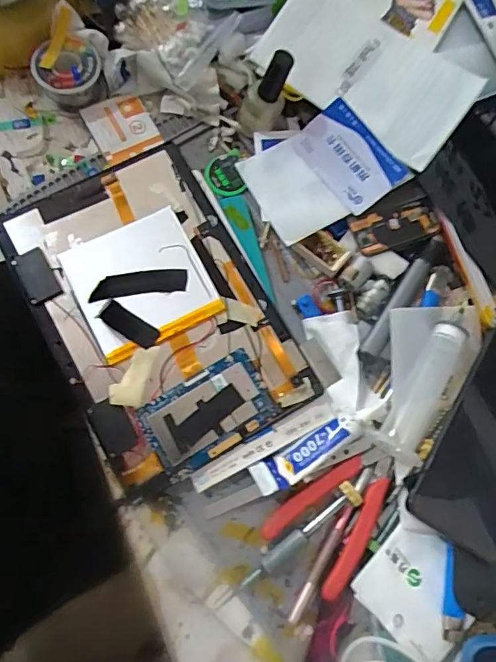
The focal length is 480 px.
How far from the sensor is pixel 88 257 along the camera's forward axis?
368 mm

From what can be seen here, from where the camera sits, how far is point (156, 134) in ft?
1.344

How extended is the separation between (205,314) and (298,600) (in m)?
0.211

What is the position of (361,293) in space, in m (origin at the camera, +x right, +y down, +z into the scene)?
(0.090, -0.030, 0.380)

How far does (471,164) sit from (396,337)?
0.519ft

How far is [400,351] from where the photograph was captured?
36.5 centimetres

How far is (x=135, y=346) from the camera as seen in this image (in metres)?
0.355

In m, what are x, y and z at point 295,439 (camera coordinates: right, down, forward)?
(0.035, 0.080, 0.358)

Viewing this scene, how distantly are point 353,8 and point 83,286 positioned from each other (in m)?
0.316

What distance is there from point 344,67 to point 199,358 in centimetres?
26.4

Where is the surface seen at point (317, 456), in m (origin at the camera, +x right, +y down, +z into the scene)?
(0.050, 0.089, 0.344)

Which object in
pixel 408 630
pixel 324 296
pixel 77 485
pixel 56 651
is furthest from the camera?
pixel 56 651

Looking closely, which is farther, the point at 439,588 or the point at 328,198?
the point at 328,198

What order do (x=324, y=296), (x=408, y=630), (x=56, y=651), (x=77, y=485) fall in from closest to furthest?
(x=408, y=630) < (x=324, y=296) < (x=77, y=485) < (x=56, y=651)

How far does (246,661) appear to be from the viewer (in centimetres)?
33.0

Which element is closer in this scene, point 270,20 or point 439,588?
point 439,588

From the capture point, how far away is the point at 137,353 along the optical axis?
1.152ft

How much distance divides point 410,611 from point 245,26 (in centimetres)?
47.8

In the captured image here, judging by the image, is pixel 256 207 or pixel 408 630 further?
pixel 256 207

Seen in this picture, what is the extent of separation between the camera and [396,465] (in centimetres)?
35.3

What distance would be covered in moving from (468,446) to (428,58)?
491 millimetres

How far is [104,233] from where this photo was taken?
0.378 metres

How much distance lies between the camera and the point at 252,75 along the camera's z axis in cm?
41.5
